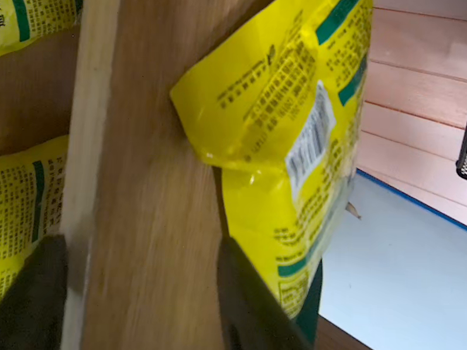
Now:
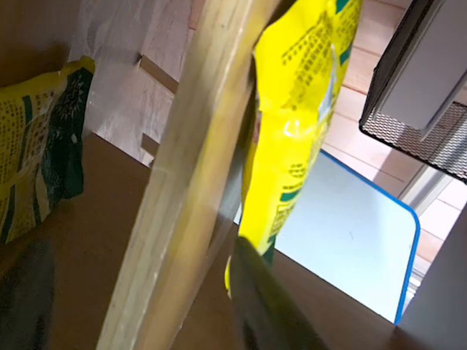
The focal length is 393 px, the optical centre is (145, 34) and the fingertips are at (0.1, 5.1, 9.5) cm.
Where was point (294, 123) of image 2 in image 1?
[257, 176]
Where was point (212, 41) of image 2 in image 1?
[89, 86]
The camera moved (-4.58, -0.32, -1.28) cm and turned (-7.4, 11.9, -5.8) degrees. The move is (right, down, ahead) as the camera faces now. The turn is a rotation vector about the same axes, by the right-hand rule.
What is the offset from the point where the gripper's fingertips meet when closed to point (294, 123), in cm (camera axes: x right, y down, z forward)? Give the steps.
Match in image 1: (257, 176)
Lens distortion: small
Corrected for the turn = (257, 176) rotated by (7.4, -11.9, 5.8) degrees = (159, 123)
Disparity in x = 159 - 294 = -135 px
Pixels from centre = 159 - 145 = 14 px
Depth = (focal length * move right - pixels from centre * move ahead) / disparity = (393 * (-4.58) - 14 * (-1.28)) / (-135) = (-1799.94 - (-17.92)) / (-135) = -1782.02 / (-135) = 13.2 cm
Right of the camera ~ 5.0 cm
Down from the camera ~ 2.8 cm
Offset = (right, down, depth) - fingertips = (5.0, 2.8, 13.2) - (0.1, 5.1, 9.5) = (4.9, -2.3, 3.7) cm
Is that point where the fingertips would close? no
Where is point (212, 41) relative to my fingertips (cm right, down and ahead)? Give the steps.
Match in image 1: (89, 86)
Lens distortion: small
Corrected for the turn = (89, 86) rotated by (7.4, -11.9, 5.8) degrees = (0, 26)
Disparity in x = 0 - 212 = -212 px
Pixels from centre = 0 - 145 = -145 px
Depth = (focal length * move right - pixels from centre * move ahead) / disparity = (393 * (-4.58) - (-145) * (-1.28)) / (-212) = (-1799.94 - 185.6) / (-212) = -1985.54 / (-212) = 9.4 cm
Right of the camera = (x - centre x) * depth / focal length = (212 - 145) * 9.4 / 393 = 1.6 cm
Down from the camera = (y - centre y) * depth / focal length = (41 - 34) * 9.4 / 393 = 0.2 cm
Offset = (right, down, depth) - fingertips = (1.6, 0.2, 9.4) - (0.1, 5.1, 9.5) = (1.5, -4.9, -0.1) cm
Is that point where the fingertips would close? no
